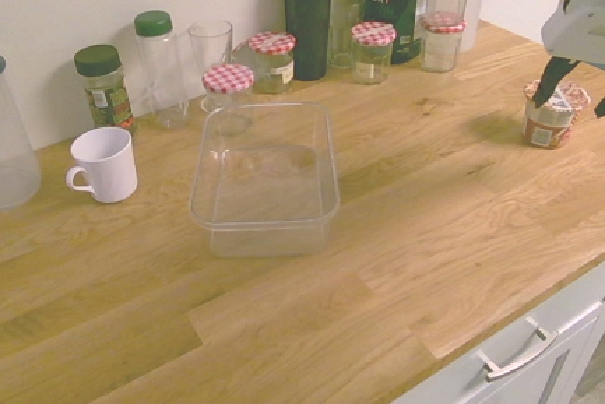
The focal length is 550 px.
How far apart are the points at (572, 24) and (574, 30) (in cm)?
0.9
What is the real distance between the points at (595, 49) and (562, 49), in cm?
3.5
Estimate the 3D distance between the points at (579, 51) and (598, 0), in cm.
6.3
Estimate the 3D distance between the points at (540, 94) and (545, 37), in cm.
10.9
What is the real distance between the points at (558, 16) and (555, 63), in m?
0.079
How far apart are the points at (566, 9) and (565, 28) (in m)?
0.020
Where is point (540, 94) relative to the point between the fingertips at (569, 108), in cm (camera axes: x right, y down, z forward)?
-4.8, -1.6, -1.9
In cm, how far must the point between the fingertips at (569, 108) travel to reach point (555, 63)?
9.1
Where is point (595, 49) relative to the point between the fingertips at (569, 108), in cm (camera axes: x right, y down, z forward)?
-3.0, -5.5, -11.1
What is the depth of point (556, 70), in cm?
64.7
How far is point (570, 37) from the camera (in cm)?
59.0
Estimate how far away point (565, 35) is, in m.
0.588
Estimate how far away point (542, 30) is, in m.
0.613
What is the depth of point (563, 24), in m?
0.579
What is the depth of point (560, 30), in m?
0.584
